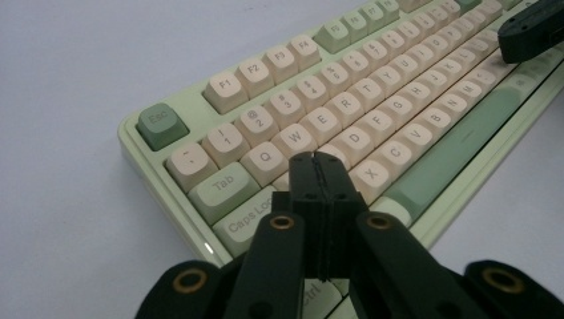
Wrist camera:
Operator: For this image, determine the depth of point [51, 129]. Tell me briefly.
Robot: Maybe 17.5 centimeters.
Operator: Please verify whether the lens is less than 8.2 centimeters from point [530, 212].
Robot: no
Operator: How much is the distance from point [446, 109] to point [218, 237]? Tell me briefly.
Robot: Approximately 14.2 centimeters.
Operator: Now determine: point [349, 214] or point [446, 109], which is farther from the camera? Answer in a sentence.
Robot: Point [446, 109] is further.
Operator: Find the distance between point [127, 53] and the camera. Tell me briefly.
Robot: Somewhere near 21.8 centimeters.
Operator: What's the camera depth reading for point [164, 160]? Tell me briefly.
Robot: Approximately 13.5 centimeters.
Operator: Let me know the depth of point [218, 237]. Tell me briefly.
Robot: Roughly 11.9 centimeters from the viewpoint.
